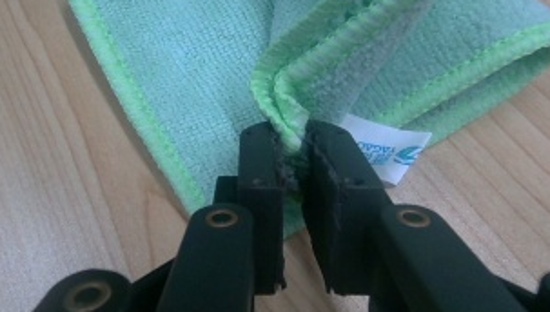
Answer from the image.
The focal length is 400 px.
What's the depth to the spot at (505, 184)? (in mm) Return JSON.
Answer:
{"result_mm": 119}
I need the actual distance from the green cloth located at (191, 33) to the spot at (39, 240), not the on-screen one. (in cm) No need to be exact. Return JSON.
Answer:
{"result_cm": 8}
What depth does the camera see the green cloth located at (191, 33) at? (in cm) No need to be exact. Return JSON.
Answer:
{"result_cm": 12}
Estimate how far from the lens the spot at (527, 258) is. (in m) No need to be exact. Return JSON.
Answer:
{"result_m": 0.11}
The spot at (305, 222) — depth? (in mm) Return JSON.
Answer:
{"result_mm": 95}
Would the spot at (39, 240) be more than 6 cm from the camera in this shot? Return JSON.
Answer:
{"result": true}
